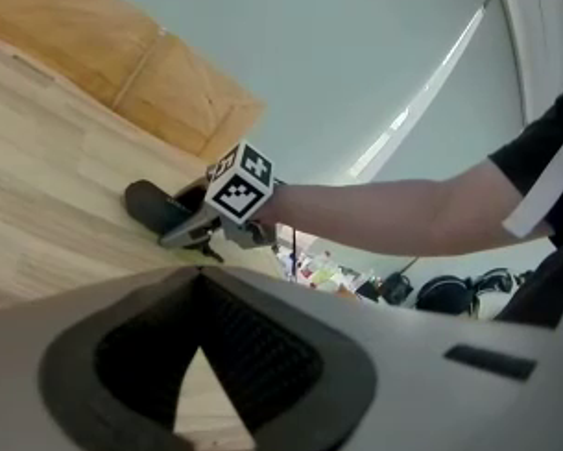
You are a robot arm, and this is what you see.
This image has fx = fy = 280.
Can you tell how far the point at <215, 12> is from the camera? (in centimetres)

70.9 cm

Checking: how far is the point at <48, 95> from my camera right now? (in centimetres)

39.0 cm

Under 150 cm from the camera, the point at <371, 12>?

Yes

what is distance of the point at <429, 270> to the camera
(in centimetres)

304.3 cm

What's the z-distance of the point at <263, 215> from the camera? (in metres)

0.432 m

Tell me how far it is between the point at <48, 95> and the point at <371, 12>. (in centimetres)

128.8 cm

